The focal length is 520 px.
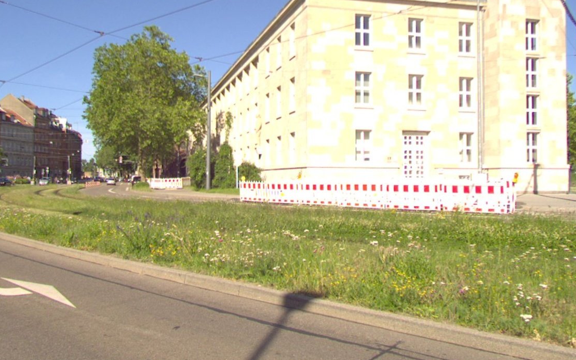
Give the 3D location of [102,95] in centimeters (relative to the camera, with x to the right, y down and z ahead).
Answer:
(-1801, -796, 4881)

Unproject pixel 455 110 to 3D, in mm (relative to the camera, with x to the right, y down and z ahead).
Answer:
(10666, -4333, 34014)

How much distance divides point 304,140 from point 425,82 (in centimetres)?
867

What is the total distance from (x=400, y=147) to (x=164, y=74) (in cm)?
2987

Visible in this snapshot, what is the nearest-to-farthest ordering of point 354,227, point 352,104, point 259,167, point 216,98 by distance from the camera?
point 354,227 → point 352,104 → point 259,167 → point 216,98

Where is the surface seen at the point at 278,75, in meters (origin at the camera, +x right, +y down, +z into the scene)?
(-0.68, -7.27, 36.92)

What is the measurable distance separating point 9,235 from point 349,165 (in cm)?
2269

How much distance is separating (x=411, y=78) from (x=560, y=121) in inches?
388

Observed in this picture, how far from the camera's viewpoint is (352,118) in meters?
32.0

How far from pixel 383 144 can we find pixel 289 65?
803 centimetres

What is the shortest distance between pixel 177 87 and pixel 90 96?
12766 mm

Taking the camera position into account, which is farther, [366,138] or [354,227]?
[366,138]

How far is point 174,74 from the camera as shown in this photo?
52888 millimetres

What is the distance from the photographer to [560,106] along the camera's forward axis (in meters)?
34.5

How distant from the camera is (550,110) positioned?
34.3 metres

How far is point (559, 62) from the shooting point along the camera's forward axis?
3460 cm

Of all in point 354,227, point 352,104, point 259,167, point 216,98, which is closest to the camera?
point 354,227

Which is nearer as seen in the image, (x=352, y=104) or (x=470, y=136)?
(x=352, y=104)

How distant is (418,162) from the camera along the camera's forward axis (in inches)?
1325

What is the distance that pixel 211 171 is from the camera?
3913 centimetres

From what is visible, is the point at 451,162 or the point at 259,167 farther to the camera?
the point at 259,167

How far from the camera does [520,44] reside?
33703mm

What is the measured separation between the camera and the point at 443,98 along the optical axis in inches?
1329
